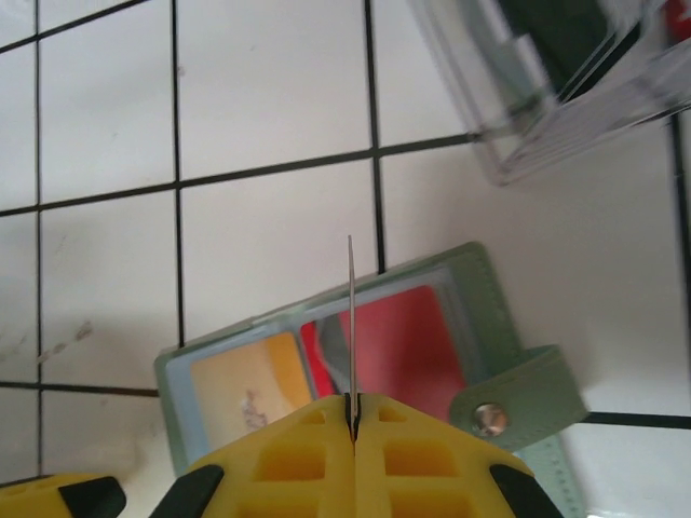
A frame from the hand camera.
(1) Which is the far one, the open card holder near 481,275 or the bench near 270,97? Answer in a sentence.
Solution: Of the open card holder near 481,275 and the bench near 270,97, the camera is farther from the bench.
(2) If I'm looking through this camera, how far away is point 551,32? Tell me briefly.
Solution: Along the camera's viewing axis, point 551,32 is 4 in out.
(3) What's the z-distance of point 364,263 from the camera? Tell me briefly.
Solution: The z-distance from the camera to point 364,263 is 7 in.
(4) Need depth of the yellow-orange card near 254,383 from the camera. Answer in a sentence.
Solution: The distance from the camera to the yellow-orange card near 254,383 is 7 in.
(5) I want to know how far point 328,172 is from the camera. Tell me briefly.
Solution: Along the camera's viewing axis, point 328,172 is 7 in out.
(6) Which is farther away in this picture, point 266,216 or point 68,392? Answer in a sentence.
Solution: Looking at point 266,216 and point 68,392, the one further back is point 68,392.
